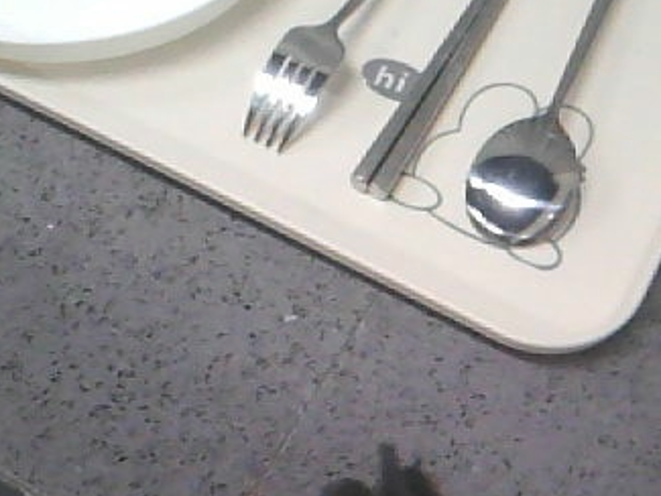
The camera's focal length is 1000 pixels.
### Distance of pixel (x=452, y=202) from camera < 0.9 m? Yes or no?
yes

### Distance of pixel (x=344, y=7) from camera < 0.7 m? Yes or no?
yes

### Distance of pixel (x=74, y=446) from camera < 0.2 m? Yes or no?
no

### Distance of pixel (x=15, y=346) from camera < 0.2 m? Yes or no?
no

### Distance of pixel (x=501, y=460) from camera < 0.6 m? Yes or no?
yes

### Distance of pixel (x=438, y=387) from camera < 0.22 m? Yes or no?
no

